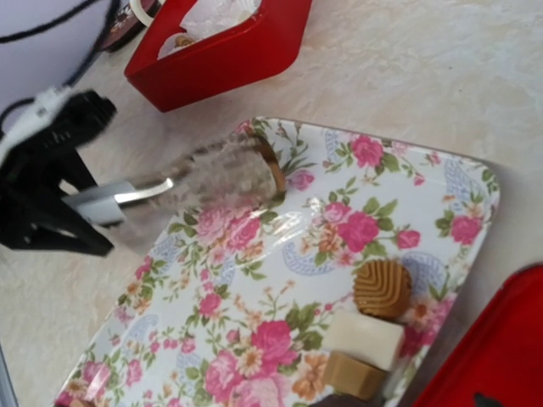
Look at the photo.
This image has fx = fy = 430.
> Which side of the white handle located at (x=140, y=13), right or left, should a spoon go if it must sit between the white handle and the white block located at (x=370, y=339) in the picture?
Right.
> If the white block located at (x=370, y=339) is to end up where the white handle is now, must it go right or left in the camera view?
Left.
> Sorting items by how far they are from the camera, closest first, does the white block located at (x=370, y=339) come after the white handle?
No.
